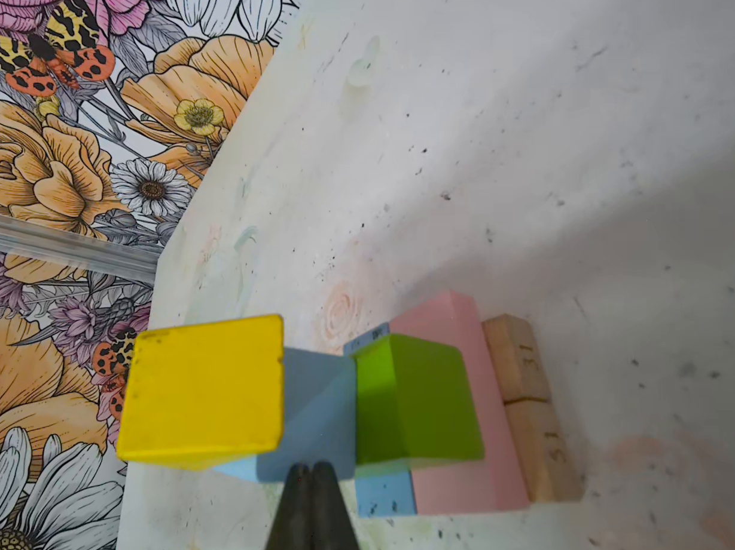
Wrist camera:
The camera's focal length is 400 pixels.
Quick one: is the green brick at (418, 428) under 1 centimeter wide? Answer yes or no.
No.
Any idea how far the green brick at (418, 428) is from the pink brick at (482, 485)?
27 millimeters.
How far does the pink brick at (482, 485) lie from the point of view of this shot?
107 millimeters.
